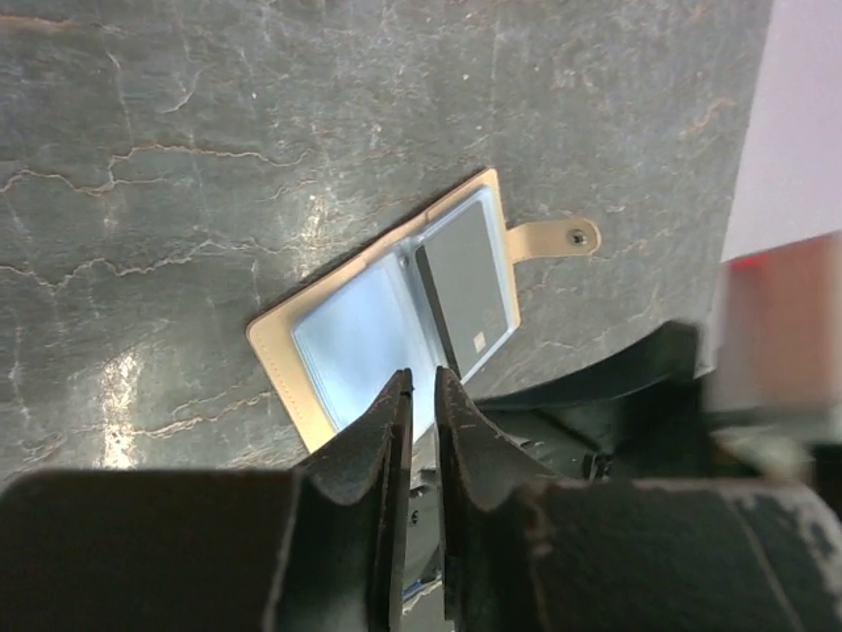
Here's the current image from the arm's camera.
(1) Along the direction of approach, how far does the beige cover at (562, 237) lie ahead of the tips in inches?
Solution: 5.5
(2) is the beige cover left of the jaws
Solution: no
